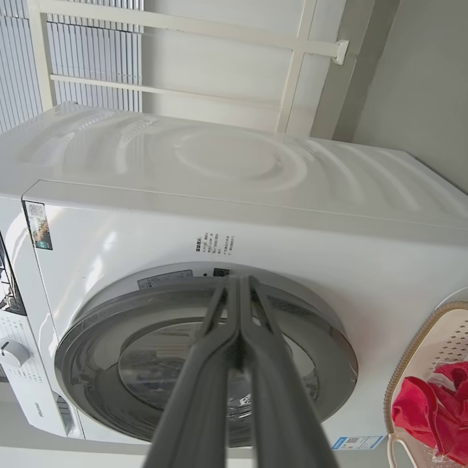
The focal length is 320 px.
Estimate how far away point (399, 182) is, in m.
0.576
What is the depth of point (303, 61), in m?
1.134
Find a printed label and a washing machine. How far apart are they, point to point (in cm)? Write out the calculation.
Printed label: at (216, 244), depth ≈ 41.3 cm
Washing machine: at (109, 208), depth ≈ 38.7 cm
Offset in the image plane ≈ 13.7 cm
Depth offset = 41.3 − 38.7 = 2.6 cm
Straight-line distance = √(offset in the image plane² + depth offset²) = √(13.7² + 2.6²) = 13.9 cm
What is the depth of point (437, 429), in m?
0.425
